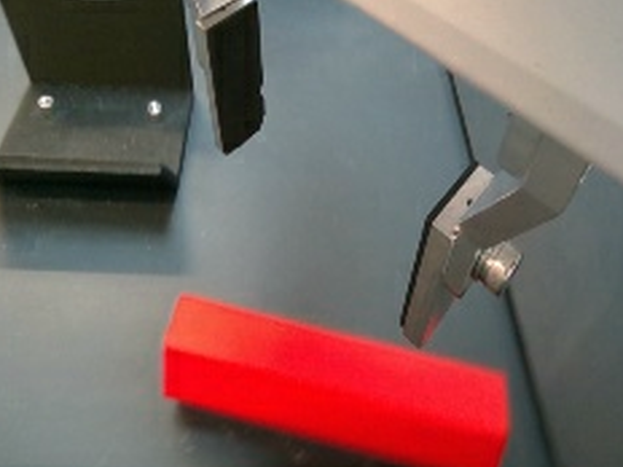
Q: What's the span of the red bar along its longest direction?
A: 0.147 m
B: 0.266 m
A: A: 0.147 m
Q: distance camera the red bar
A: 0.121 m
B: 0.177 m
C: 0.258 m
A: B: 0.177 m
